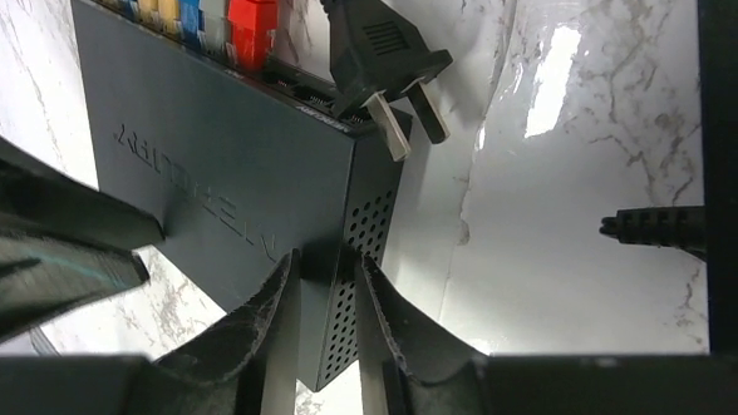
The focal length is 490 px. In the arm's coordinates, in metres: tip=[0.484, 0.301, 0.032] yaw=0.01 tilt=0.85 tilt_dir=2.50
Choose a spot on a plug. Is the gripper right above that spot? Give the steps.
Plug: pixel (382, 59)
Going straight down, the gripper lands at: (327, 266)
Error right in the picture ≈ 0.019 m
Error up in the picture ≈ 0.062 m
Picture right, in the arm's axes = (cos(yaw), sin(yaw)) = (cos(0.01), sin(0.01)) = (1.000, 0.010)
Picture up, in the arm's axes = (-sin(yaw), cos(yaw)) = (-0.010, 1.000)
Move = error right × picture right + error up × picture up = 0.019 × (1.000, 0.010) + 0.062 × (-0.010, 1.000) = (0.018, 0.062) m
New position = tip + move = (0.484, 0.301) + (0.018, 0.062) = (0.502, 0.363) m
Length of the move = √(0.018² + 0.062²) = 0.065 m
Lined up (within 0.02 m)? 0.065 ≥ 0.02, so no
